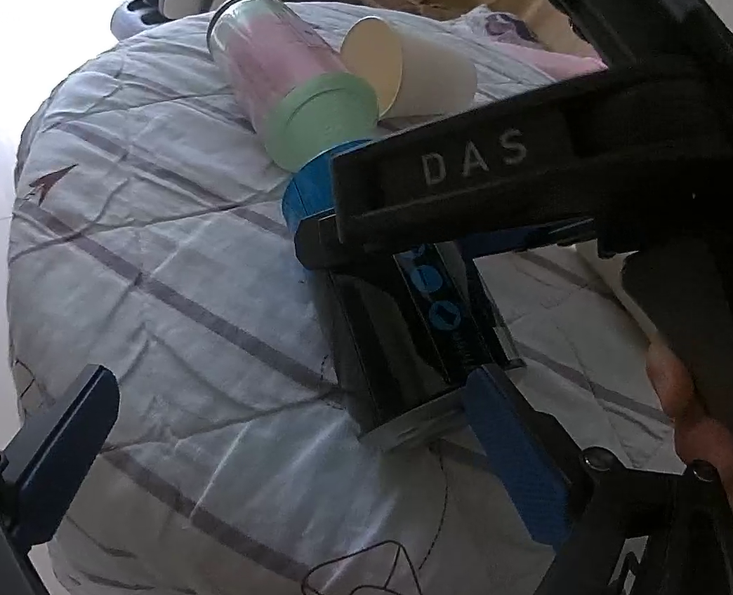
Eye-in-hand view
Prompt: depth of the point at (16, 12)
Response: 58.9 inches

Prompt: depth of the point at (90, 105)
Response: 8.6 inches

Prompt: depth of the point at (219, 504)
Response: 5.1 inches

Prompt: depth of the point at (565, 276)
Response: 9.4 inches

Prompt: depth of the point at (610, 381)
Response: 8.0 inches

